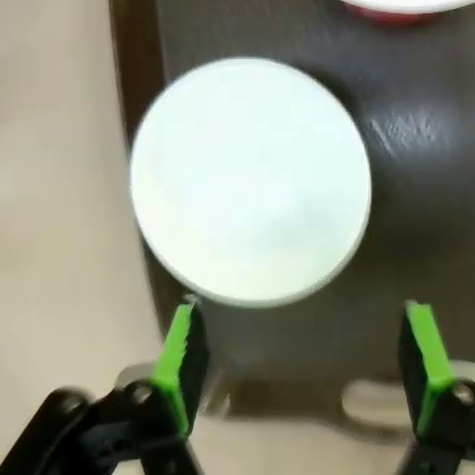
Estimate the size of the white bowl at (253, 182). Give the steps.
Actual span ≈ 11.3 cm
Edges: (250, 58), (250, 307)
Span in the image = 307 − 58 = 249 px
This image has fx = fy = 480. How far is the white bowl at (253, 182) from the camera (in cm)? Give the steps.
Depth = focal length × actual span ÷ span in the image = 480 × 11.3 ÷ 249 = 21.8 cm
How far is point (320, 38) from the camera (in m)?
0.247
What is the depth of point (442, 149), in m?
0.247
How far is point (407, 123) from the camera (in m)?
0.248
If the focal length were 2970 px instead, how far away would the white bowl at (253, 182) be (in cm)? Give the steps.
Depth = focal length × actual span ÷ span in the image = 2970 × 11.3 ÷ 249 = 134.8 cm
